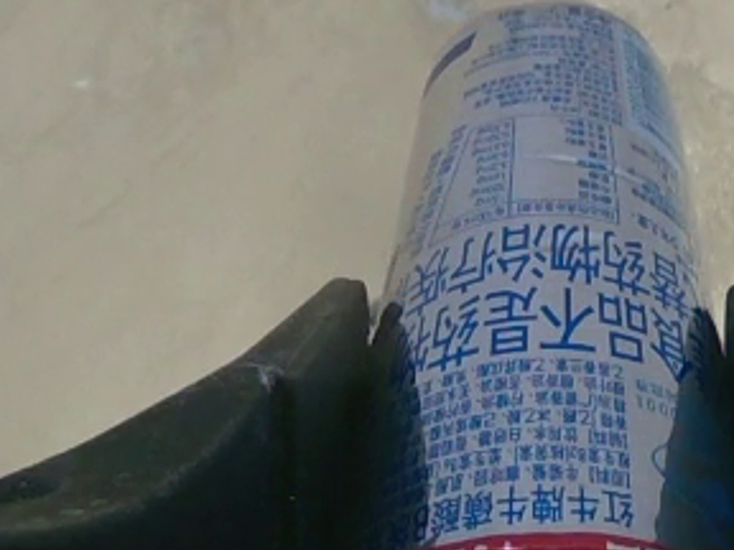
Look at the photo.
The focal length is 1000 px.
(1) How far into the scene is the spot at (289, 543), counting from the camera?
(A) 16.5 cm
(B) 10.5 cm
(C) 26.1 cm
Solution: B
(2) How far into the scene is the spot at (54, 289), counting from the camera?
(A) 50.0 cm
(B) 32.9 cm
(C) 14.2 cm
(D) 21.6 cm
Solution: A
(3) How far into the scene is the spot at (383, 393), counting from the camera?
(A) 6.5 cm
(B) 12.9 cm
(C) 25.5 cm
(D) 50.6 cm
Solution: B
